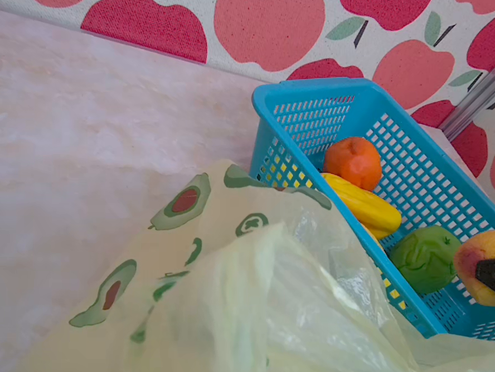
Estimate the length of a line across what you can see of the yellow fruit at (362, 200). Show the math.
Actual span ≈ 8.6 cm
Edge pixels: (339, 176), (394, 232)
Span in the image = sqrt((394 - 339)^2 + (232 - 176)^2) = 78 px
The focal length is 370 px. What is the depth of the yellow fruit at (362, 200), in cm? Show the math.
Depth = focal length * actual span / span in the image = 370 * 8.6 / 78 = 40.8 cm
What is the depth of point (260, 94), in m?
0.355
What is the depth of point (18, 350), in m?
0.249
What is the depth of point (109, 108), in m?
0.420
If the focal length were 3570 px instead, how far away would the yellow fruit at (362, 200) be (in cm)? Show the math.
Depth = focal length * actual span / span in the image = 3570 * 8.6 / 78 = 393.6 cm
